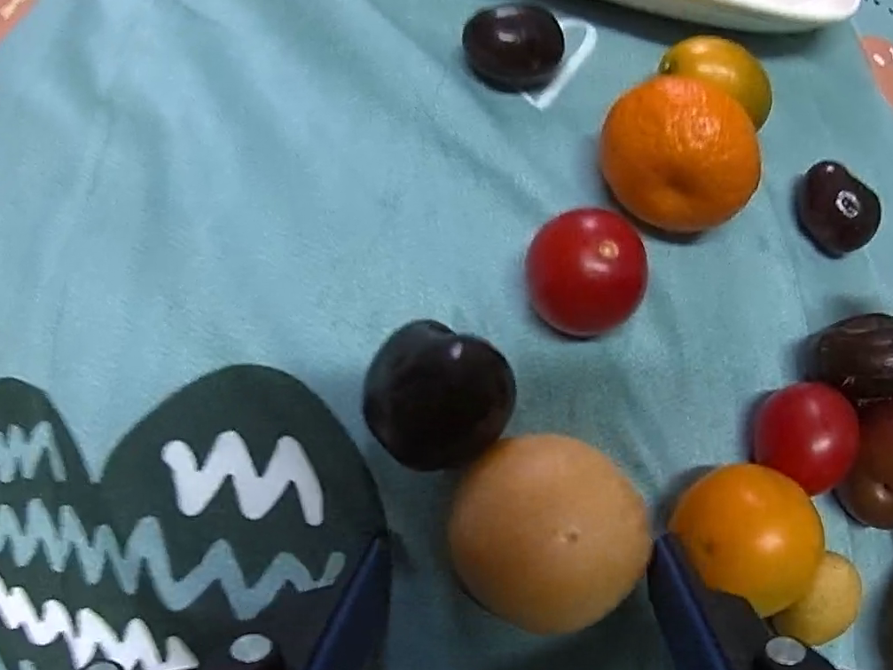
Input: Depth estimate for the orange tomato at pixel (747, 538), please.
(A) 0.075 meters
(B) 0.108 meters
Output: B
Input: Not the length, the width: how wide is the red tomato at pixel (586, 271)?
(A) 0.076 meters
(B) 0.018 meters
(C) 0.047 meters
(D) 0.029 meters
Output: D
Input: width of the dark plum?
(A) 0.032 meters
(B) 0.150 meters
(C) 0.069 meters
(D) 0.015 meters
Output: A
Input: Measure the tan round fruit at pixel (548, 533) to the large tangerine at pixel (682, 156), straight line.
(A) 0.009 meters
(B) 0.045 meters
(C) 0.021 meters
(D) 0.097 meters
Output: D
